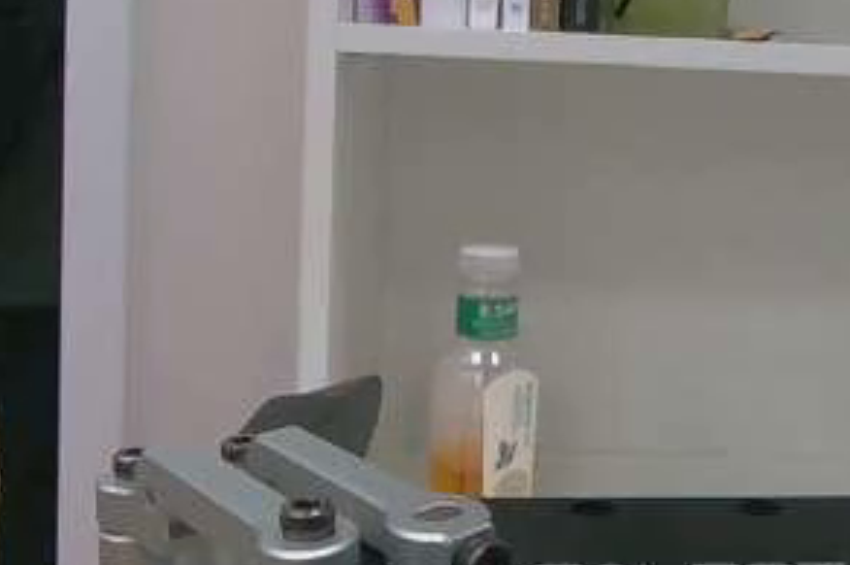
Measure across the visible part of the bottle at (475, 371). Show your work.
Physical span ≈ 6.1 cm
Opposite edges: (435, 371), (528, 371)
Apparent span = 528 - 435 = 93 px
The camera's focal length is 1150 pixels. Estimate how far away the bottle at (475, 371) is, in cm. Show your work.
Depth = focal length · physical span / apparent span = 1150 · 6.1 / 93 = 75.4 cm
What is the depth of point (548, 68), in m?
0.936
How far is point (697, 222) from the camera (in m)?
0.960
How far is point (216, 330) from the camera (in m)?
0.961
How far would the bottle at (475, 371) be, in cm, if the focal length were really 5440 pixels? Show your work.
Depth = focal length · physical span / apparent span = 5440 · 6.1 / 93 = 356.8 cm
